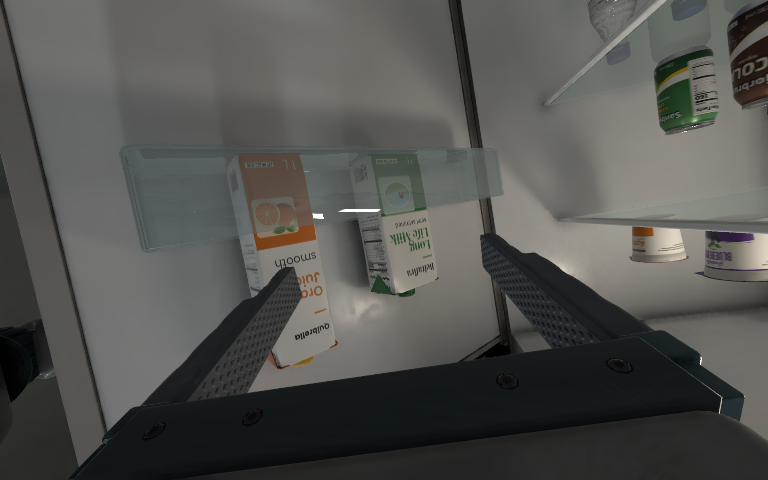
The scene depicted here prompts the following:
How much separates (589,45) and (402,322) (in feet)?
2.151

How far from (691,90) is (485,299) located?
1.538ft

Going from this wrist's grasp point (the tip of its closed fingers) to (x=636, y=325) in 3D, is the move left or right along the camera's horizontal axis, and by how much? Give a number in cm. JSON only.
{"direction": "right", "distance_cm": 7.4}

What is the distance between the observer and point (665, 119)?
0.471 metres

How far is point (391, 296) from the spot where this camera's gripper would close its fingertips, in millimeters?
298

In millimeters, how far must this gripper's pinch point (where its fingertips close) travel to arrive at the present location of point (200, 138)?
290

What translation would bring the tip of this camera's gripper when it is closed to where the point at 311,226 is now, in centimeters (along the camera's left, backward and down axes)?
(8.4, -12.3, -3.3)

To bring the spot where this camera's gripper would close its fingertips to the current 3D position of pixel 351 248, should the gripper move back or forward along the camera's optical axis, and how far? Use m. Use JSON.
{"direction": "forward", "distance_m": 0.248}

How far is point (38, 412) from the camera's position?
2645 millimetres

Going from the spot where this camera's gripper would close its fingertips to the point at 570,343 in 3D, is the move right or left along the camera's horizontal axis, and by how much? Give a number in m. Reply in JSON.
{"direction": "right", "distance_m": 0.062}

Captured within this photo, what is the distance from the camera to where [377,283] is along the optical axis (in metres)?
0.426

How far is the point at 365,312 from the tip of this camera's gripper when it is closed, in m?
0.275

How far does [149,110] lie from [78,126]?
61 mm

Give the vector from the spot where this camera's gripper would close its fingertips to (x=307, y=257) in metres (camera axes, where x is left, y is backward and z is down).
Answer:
(0.087, -0.118, 0.001)

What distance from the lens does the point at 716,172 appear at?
1.909 ft

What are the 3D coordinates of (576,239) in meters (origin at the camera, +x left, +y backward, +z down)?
(-0.406, -0.627, -0.001)

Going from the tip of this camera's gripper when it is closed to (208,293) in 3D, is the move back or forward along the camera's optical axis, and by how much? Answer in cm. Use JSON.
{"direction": "forward", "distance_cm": 13.4}

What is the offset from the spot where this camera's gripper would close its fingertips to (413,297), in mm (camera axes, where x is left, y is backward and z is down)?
(-49, -317, 83)

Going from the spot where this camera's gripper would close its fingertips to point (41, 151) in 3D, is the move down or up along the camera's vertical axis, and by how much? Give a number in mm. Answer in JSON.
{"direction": "up", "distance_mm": 99}

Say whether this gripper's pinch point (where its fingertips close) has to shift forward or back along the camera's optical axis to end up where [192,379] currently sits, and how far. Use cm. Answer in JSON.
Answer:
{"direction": "back", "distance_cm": 10.4}
